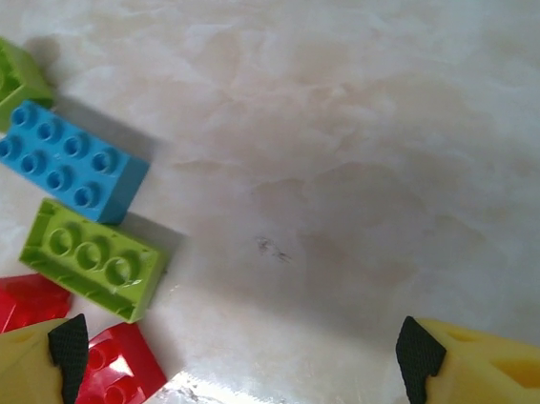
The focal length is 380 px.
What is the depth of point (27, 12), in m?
0.20
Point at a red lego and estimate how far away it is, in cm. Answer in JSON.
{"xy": [10, 302], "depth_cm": 14.7}
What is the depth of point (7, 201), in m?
0.19
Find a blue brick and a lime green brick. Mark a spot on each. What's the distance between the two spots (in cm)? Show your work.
Blue brick: at (93, 177), depth ≈ 15.8 cm
Lime green brick: at (2, 77), depth ≈ 17.2 cm
Difference across the image ≈ 6.7 cm
Depth difference = 17.2 − 15.8 = 1.4 cm
Total distance = √(difference across the image² + depth difference²) = √(6.7² + 1.4²) = 6.8 cm
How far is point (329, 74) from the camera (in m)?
0.16
